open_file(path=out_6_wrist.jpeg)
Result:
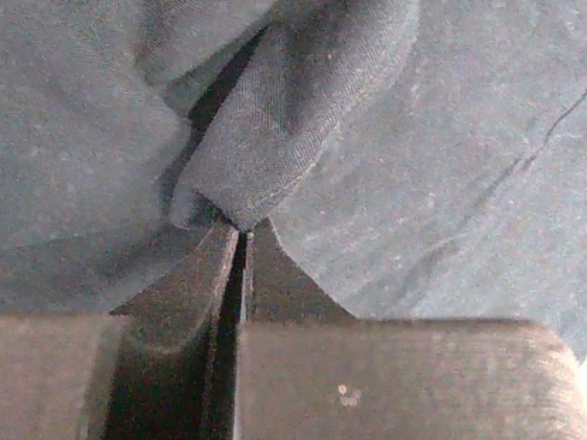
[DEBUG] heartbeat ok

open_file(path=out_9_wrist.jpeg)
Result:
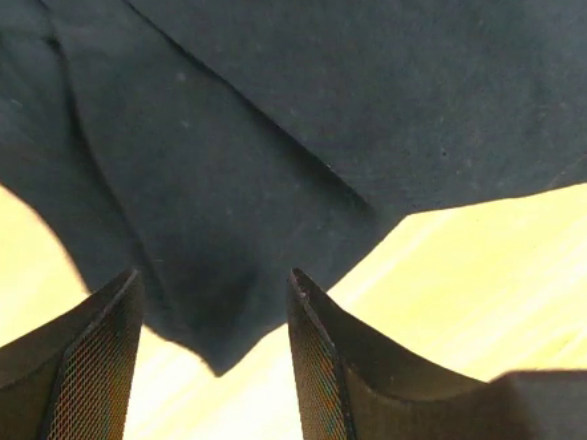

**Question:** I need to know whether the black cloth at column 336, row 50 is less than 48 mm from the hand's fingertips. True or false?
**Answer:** False

